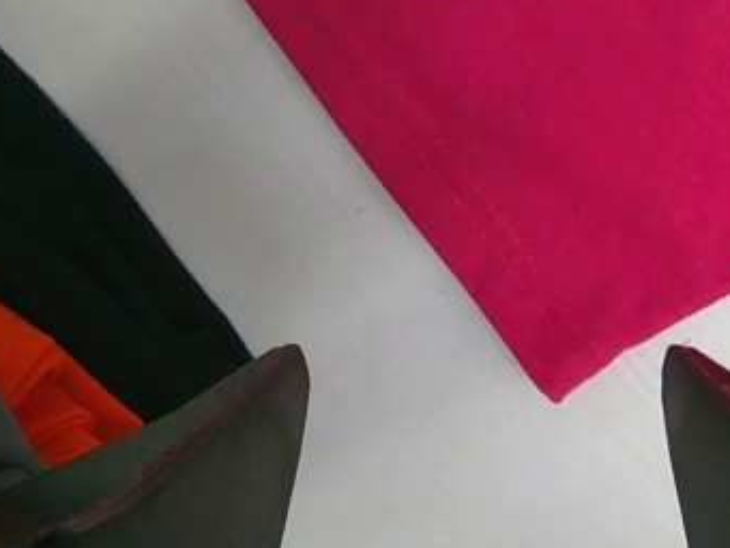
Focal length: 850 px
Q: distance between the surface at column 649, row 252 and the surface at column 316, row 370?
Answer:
About 105 millimetres apart.
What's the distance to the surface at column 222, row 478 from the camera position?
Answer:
It's 109 millimetres away.
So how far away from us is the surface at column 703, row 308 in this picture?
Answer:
226 millimetres, roughly.
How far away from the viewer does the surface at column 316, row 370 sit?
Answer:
260 millimetres or so.
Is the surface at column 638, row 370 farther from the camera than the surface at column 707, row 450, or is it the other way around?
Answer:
The surface at column 638, row 370 lies farther out.
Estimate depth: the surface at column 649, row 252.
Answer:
It's roughly 222 millimetres from the lens.
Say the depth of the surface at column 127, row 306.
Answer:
Estimated at 243 millimetres.
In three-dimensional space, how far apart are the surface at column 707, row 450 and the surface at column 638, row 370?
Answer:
Looks like 127 millimetres.
